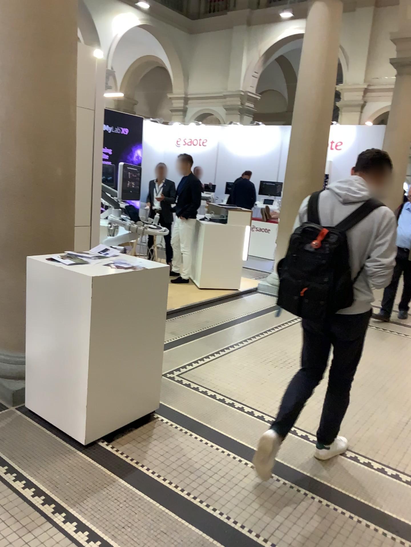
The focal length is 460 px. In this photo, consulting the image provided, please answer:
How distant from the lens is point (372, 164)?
233 centimetres

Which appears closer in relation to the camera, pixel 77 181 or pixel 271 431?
pixel 271 431

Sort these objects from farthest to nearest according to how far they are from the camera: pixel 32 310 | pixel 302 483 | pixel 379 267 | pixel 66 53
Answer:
1. pixel 66 53
2. pixel 32 310
3. pixel 302 483
4. pixel 379 267

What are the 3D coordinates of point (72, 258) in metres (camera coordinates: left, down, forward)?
(0.81, -0.08, 2.75)

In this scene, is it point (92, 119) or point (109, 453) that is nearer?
point (109, 453)

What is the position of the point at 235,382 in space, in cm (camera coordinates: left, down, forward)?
(-23, 86, 355)

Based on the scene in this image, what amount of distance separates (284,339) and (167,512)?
2.64m

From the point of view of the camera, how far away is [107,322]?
250cm

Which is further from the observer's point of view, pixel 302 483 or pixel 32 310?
pixel 32 310

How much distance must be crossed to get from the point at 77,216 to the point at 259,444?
8.34 feet

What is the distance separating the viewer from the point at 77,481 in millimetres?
2277

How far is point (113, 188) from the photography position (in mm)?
4605

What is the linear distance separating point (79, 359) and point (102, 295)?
378 mm

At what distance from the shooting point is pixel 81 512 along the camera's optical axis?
2062 millimetres

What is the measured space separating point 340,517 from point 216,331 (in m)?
2.57

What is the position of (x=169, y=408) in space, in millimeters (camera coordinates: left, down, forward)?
(250, 917, 3059)

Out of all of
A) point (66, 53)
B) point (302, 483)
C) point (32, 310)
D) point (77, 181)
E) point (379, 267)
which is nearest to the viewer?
point (379, 267)

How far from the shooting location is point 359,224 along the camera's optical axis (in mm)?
2154

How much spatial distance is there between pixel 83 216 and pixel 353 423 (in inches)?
107

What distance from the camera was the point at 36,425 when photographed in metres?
2.74

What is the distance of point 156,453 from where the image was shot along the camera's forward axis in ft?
8.39

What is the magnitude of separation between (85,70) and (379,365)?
3.48 meters

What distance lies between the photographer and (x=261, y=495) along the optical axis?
2285 millimetres
